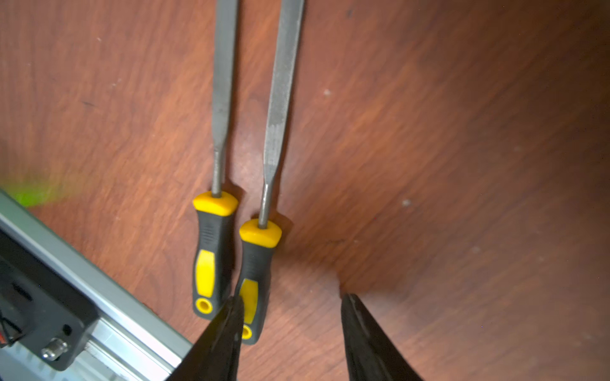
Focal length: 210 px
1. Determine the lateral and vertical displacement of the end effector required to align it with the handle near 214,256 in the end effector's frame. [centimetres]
Go 4 centimetres left and 2 centimetres up.
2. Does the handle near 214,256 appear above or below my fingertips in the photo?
In the photo, the handle near 214,256 is above the fingertips.
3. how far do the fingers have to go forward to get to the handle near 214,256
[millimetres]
8 millimetres ahead.
